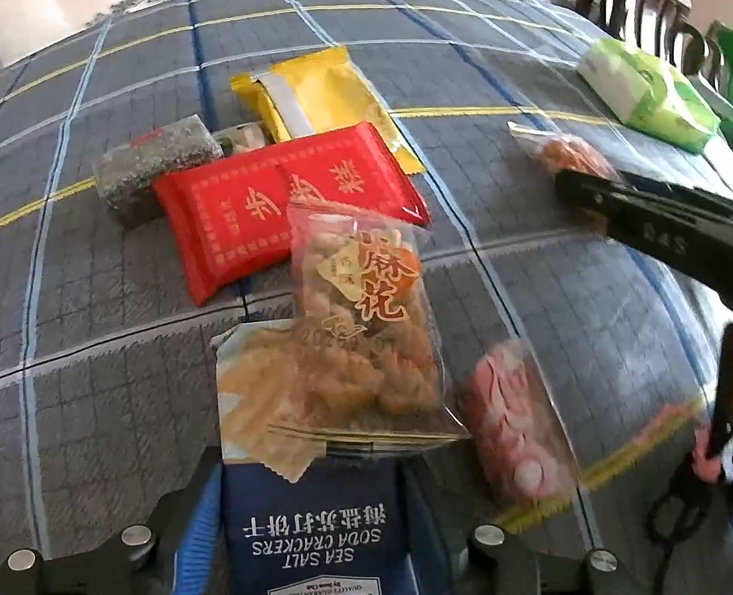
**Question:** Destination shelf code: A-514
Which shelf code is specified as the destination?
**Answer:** Shelf code A-514.

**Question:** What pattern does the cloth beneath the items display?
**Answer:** The cloth displays a plaid pattern of blue, white and yellow lines on a dark grey ground.

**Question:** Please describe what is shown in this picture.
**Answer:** The picture shows several packaged snacks in assorted colours lying on a cloth-covered surface, with parts of black robotic equipment visible at the edges.

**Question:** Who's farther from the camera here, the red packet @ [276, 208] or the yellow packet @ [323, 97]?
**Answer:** The yellow packet lies farther out.

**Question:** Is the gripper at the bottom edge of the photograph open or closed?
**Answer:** The gripper is open, with its two jaws set apart.

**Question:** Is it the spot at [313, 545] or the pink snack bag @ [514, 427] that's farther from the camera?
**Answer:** It's the pink snack bag @ [514, 427].

